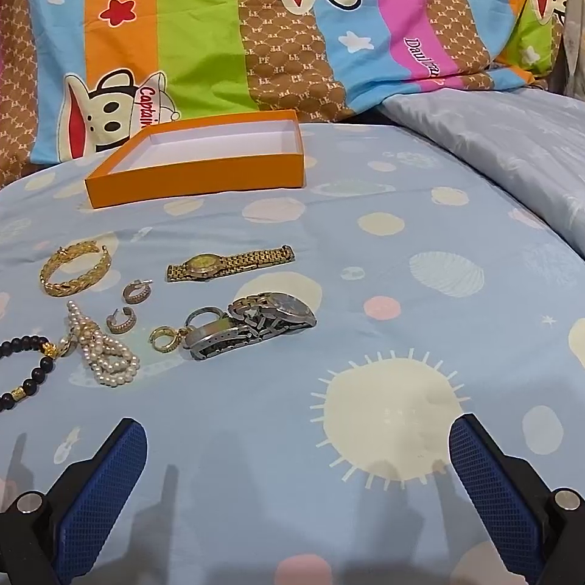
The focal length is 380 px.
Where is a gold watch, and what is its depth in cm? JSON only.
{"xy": [203, 267], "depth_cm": 22.4}
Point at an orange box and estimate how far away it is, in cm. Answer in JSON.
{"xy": [176, 151], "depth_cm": 42.2}
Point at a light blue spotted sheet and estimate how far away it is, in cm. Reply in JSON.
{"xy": [297, 544], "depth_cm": 11.4}
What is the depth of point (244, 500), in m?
0.126
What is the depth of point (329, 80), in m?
0.522
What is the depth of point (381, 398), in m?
0.157
